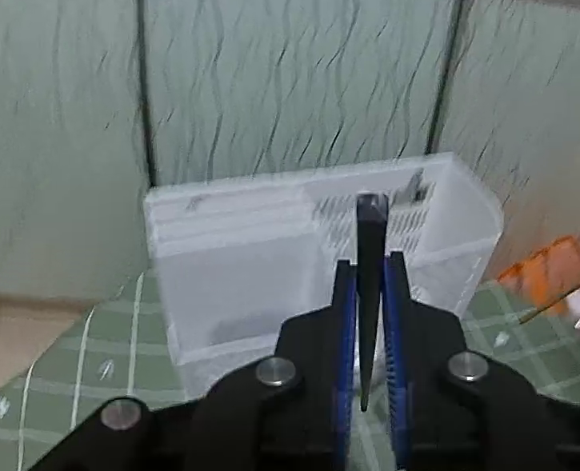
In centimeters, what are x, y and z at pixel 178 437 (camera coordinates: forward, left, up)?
(7.5, 1.9, -3.3)

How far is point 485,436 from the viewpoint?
0.065 m

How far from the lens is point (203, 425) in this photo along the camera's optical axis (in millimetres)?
72

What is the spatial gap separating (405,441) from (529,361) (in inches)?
17.66

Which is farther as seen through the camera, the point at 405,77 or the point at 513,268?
the point at 513,268

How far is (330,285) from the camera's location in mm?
316

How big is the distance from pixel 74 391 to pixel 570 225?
97.6 cm

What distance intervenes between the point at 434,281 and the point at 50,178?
64.8cm

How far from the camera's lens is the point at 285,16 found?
2.036ft

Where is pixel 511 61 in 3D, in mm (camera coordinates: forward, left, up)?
(677, -343, 266)

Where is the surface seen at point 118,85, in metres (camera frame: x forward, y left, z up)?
(0.657, 0.253, 0.206)

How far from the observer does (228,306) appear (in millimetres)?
327

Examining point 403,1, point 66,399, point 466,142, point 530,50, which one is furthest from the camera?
point 466,142

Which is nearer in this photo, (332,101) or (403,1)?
(403,1)

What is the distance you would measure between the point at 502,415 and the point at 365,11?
2.151ft

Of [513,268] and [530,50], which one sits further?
[513,268]

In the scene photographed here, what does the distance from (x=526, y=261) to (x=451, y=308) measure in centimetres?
51.5

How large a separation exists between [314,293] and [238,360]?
71mm

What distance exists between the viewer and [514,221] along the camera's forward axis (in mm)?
903

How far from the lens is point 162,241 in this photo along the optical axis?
0.286m

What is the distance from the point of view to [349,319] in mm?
99

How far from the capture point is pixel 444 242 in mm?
401

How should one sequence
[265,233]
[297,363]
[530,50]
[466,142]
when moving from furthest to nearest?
[466,142]
[530,50]
[265,233]
[297,363]
